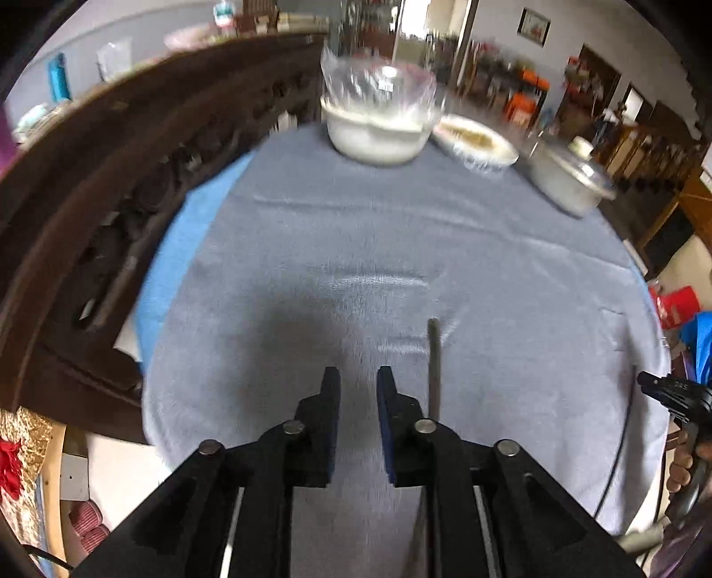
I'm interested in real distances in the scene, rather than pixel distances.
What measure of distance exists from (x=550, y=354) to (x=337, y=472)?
0.792 feet

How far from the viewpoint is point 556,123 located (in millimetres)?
2694

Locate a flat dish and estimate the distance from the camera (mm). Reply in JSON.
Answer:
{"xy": [476, 142], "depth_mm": 445}

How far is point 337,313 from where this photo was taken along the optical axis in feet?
0.778

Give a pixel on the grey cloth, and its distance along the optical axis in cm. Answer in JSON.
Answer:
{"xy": [356, 249], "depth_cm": 27.6}

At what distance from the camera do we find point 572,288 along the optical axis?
0.958 ft

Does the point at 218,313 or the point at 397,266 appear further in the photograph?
the point at 397,266

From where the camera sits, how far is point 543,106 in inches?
105.87

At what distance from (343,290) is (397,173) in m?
0.225

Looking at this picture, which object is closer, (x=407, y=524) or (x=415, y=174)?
(x=407, y=524)

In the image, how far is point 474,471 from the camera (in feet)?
0.212

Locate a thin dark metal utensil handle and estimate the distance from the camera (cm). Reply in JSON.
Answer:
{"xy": [433, 369], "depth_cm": 21.9}

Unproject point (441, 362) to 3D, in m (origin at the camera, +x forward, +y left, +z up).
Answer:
(0.223, -0.074, -0.049)

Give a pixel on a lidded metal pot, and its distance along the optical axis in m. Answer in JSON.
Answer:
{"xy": [569, 174], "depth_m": 0.329}

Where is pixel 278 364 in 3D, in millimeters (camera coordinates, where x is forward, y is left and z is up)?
(207, 61, -47)

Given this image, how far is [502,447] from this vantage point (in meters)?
0.065

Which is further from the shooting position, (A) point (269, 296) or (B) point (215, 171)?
(B) point (215, 171)

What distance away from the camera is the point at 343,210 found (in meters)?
0.305

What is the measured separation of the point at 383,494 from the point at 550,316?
0.263 m

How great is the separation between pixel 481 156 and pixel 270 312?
0.428 m

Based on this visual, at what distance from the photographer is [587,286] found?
301mm
